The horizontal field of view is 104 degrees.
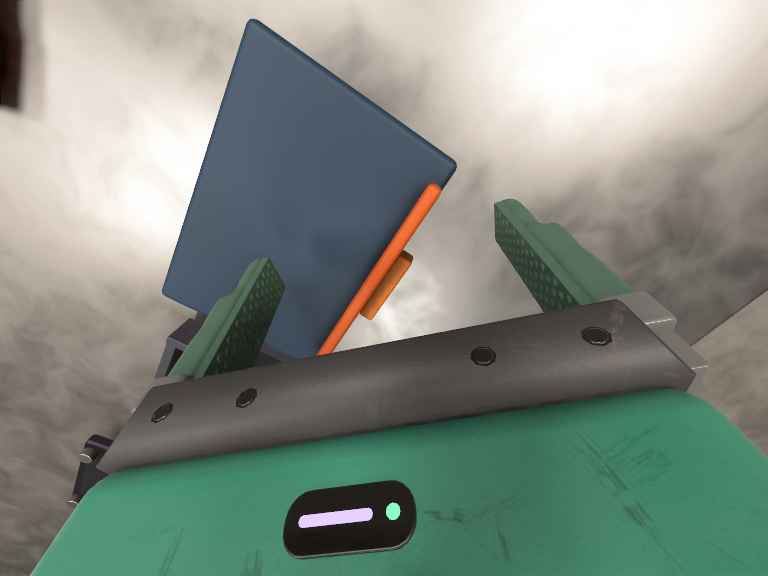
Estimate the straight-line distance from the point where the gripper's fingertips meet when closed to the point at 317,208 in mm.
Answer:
49

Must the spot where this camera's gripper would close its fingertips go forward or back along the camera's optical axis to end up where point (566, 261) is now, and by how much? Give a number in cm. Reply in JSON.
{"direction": "back", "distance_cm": 5.9}

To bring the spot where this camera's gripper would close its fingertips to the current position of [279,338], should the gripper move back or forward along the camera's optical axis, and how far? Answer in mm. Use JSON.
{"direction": "forward", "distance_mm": 62}

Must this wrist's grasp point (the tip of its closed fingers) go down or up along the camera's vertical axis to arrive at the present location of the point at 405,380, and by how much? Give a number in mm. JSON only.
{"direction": "down", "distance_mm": 38}

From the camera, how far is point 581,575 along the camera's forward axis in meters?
0.033

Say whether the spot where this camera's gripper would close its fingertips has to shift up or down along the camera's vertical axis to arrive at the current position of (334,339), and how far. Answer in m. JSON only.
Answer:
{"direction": "down", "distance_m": 0.053}

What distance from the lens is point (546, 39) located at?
7.63 inches

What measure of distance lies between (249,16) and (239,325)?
206 millimetres

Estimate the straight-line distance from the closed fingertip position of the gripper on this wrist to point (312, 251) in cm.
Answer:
5.3

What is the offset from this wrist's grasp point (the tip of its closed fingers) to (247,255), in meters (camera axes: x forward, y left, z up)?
(0.035, 0.083, 0.000)

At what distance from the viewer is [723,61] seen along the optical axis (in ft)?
0.642

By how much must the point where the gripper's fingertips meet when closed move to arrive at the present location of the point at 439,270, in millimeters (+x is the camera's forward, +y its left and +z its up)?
(115, -50, -5)

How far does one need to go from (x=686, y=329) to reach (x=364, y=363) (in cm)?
36.2

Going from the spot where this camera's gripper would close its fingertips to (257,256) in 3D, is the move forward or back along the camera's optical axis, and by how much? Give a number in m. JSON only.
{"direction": "forward", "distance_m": 0.035}

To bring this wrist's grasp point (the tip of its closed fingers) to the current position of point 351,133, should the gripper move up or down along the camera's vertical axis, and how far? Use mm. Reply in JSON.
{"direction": "up", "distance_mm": 59}

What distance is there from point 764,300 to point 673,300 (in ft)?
5.039

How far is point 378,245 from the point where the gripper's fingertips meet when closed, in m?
0.030

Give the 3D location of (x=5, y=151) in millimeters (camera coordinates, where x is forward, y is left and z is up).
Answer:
(236, 295, 106)

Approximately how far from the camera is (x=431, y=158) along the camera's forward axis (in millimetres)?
158

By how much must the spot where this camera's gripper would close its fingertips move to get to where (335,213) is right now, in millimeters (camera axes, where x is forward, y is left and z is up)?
(22, 26, 23)
